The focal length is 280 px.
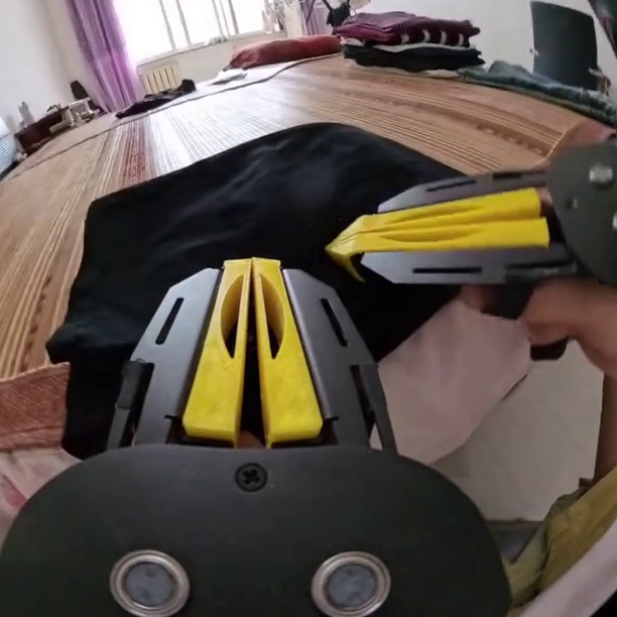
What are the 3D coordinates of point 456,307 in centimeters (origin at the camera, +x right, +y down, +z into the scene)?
(14.2, 0.3, 25.8)

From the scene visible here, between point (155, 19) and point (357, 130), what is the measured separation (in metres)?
5.55

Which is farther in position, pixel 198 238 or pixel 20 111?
pixel 20 111

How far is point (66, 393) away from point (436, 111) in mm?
840

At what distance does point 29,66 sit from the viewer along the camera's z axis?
151.6 centimetres

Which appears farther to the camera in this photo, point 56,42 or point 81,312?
point 56,42

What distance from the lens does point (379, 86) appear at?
0.73 metres

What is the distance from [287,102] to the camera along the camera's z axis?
2.427 ft

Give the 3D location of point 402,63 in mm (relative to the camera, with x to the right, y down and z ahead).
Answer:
(406, -876, 790)

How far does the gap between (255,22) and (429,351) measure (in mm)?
5982

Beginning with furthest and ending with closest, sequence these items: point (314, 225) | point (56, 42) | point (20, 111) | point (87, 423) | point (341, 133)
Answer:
point (56, 42) → point (20, 111) → point (341, 133) → point (314, 225) → point (87, 423)

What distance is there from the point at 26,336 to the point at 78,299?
116mm

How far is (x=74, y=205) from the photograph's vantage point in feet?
1.52

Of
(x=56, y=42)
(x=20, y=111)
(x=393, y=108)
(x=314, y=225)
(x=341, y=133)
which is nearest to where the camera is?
(x=314, y=225)

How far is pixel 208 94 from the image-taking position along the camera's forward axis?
1.10m

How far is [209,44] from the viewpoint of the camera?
3.32m

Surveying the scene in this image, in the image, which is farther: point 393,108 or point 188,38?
point 188,38

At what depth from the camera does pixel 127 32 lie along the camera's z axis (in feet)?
8.37

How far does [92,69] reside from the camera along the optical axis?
101.81 inches

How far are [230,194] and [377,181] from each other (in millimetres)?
174

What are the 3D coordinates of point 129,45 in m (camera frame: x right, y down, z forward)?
(-2.748, -4.261, 2.686)

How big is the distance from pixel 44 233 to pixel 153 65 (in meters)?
5.25

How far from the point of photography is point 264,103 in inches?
30.48
